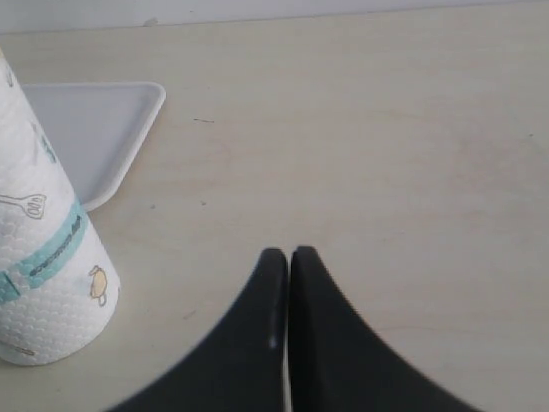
Identify whether the roll at pixel (46, 277) is left or right of the gripper in the image. Reply in plain English.
Answer:
For the roll at pixel (46, 277), it's left.
right of the claw: the tray at pixel (97, 124)? Yes or no?
Answer:
No.
Tell me whether the jaws would still fall short of the roll at pixel (46, 277) once pushed 6 cm along their axis. Yes or no?
Answer:
Yes.
